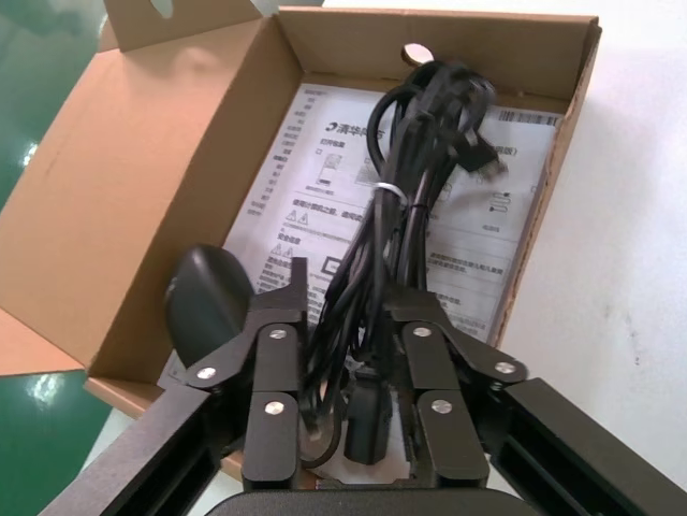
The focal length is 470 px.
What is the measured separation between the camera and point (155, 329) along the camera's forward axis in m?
0.264

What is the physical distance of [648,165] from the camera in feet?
0.790

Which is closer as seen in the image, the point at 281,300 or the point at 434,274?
the point at 281,300

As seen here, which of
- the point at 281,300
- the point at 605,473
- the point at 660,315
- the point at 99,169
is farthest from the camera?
the point at 99,169

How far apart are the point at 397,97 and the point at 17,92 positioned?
0.459 m

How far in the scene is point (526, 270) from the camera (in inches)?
9.42

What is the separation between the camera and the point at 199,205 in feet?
0.895

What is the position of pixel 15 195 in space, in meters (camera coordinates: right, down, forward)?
(-0.240, -0.046, 0.322)

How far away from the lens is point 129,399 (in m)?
0.219

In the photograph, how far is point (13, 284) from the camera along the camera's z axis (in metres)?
0.284

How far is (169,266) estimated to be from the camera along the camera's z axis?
0.262 m

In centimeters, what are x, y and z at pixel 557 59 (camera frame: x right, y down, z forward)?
(10.5, -9.7, 23.8)

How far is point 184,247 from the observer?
270mm

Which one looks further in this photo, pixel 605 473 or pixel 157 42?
pixel 157 42

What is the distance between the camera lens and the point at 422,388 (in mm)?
101

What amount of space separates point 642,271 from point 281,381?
0.195 m

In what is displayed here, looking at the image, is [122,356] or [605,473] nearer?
[605,473]

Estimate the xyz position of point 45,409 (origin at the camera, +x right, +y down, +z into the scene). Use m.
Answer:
(-0.208, 0.106, 0.307)

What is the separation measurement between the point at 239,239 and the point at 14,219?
6.55 inches

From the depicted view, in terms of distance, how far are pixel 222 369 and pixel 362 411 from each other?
0.111 m

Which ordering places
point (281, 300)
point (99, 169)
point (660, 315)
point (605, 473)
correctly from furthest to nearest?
point (99, 169) → point (660, 315) → point (281, 300) → point (605, 473)

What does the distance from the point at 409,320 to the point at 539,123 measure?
185mm
